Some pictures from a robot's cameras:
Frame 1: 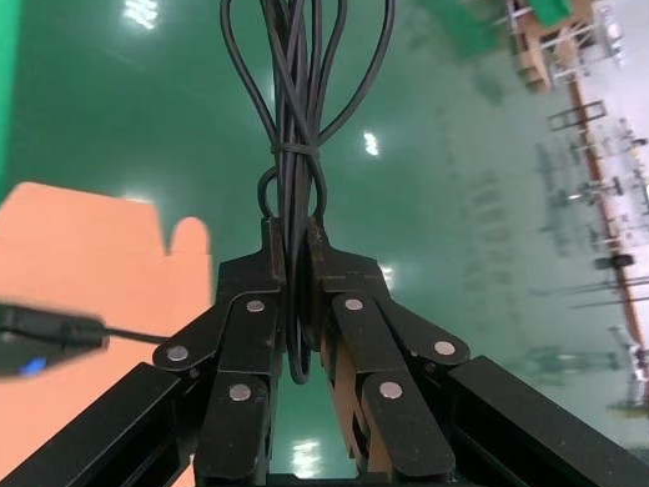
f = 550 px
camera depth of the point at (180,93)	67 cm
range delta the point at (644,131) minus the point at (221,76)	360 cm
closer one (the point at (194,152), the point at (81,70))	the point at (81,70)
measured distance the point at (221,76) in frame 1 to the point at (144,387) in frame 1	71 cm
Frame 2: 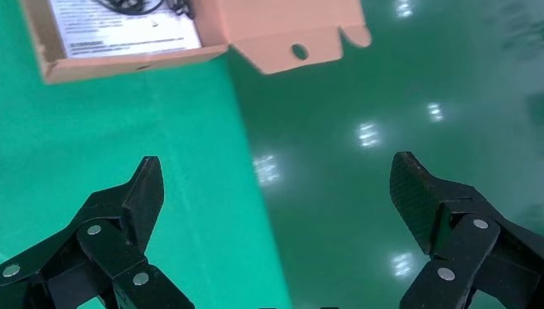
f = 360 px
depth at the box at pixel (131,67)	34 cm
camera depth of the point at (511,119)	70 cm
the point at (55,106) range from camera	32 cm
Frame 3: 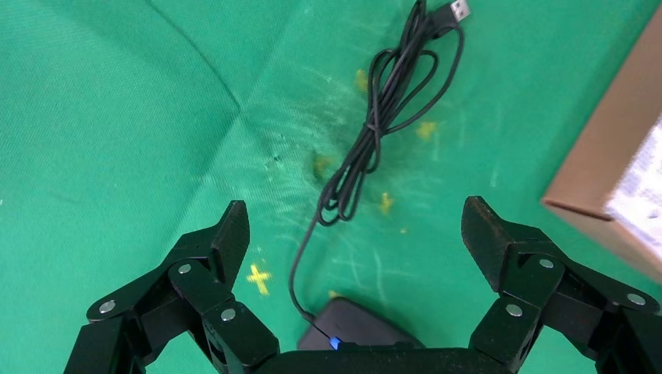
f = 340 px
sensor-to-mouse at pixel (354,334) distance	25 cm
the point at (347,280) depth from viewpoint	24 cm
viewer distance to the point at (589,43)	25 cm
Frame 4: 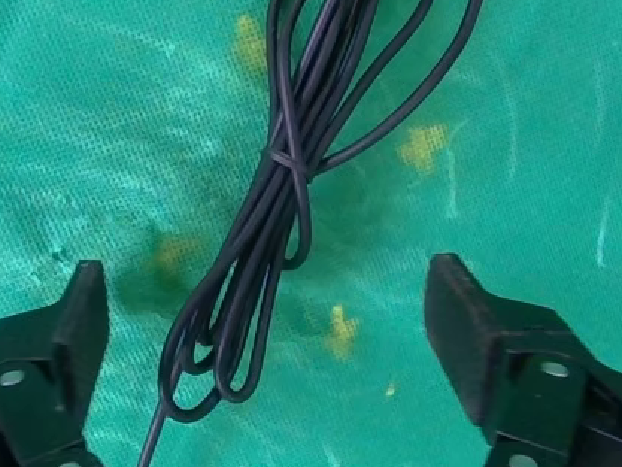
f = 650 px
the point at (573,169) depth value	21 cm
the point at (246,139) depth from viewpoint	17 cm
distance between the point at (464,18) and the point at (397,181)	5 cm
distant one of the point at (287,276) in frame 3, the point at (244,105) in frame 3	the point at (287,276) in frame 3
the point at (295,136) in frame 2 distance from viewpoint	51 cm
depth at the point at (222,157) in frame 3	20 cm
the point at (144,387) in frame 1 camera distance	9 cm
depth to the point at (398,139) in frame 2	65 cm
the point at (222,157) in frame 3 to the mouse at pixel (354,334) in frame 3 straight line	16 cm
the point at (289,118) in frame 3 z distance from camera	21 cm
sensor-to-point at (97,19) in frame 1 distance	58 cm
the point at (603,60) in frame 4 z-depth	20 cm
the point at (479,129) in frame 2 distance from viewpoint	69 cm
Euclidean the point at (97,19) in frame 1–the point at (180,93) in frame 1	13 cm
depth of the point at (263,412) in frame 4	19 cm
